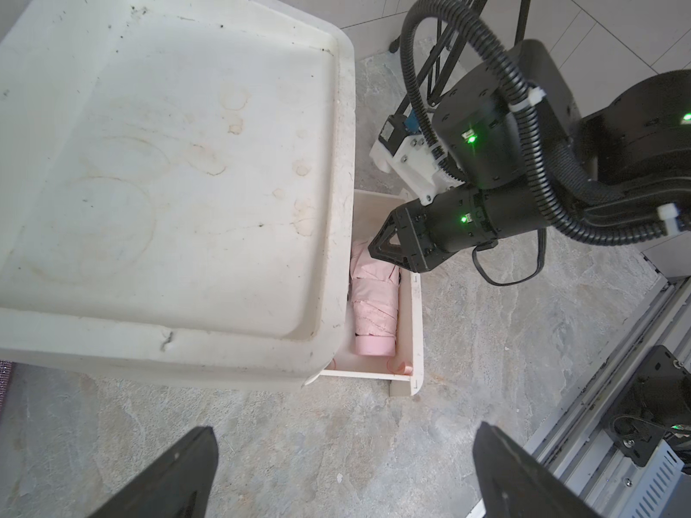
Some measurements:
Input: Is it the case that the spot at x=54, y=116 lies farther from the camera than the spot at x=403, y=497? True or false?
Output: false
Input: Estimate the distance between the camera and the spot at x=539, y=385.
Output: 43.6 centimetres
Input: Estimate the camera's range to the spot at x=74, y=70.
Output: 19.2 centimetres
